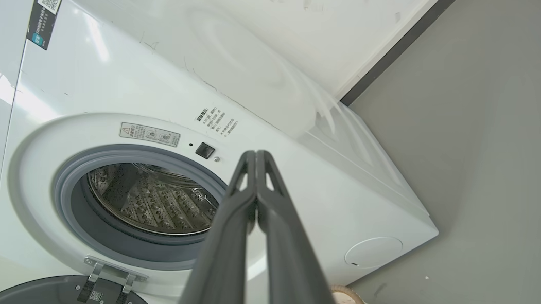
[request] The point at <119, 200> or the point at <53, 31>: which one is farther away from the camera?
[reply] The point at <119, 200>
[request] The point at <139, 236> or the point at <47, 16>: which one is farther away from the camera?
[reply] The point at <139, 236>
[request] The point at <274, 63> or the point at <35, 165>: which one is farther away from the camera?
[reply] The point at <274, 63>
